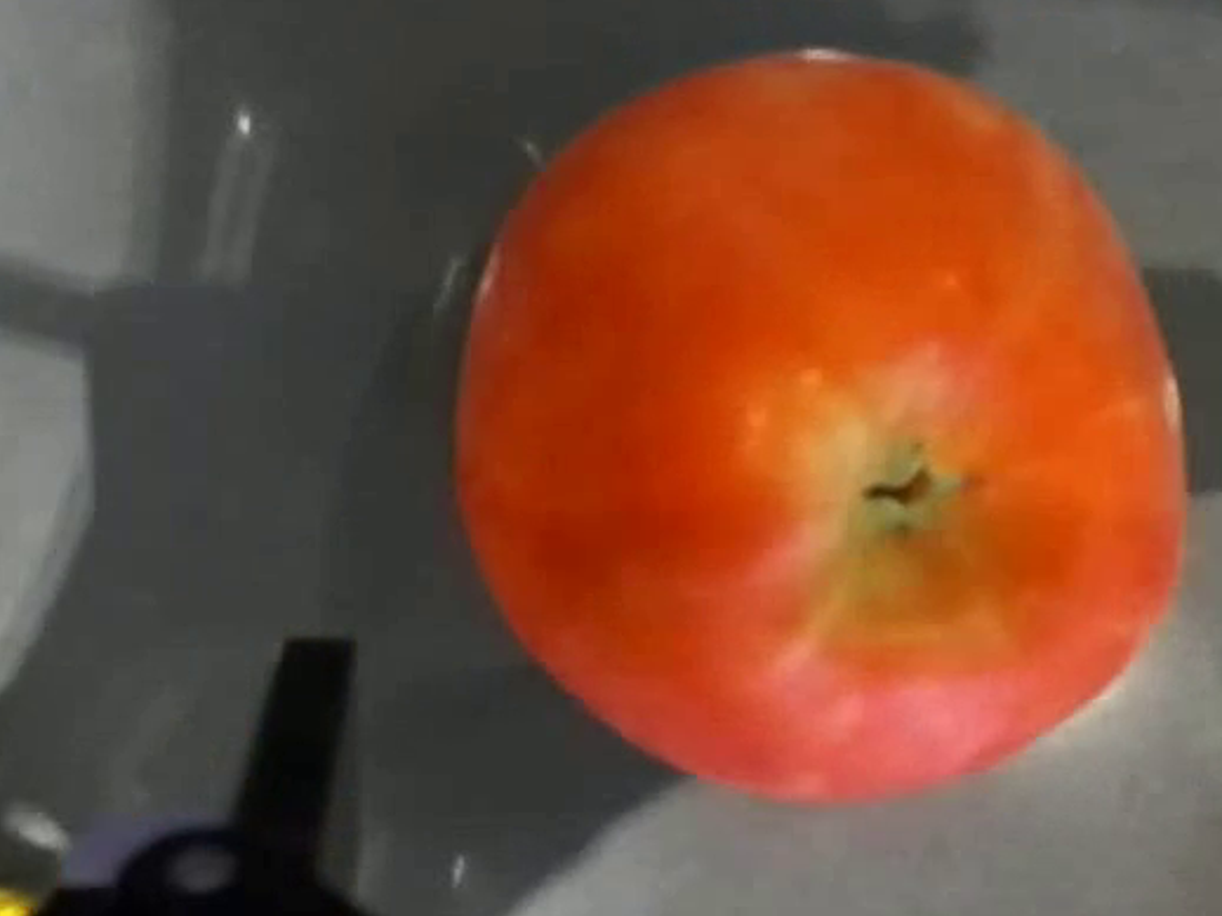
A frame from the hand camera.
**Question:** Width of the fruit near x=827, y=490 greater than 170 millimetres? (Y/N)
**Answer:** N.

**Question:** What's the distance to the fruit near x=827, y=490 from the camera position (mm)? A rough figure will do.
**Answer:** 166 millimetres.

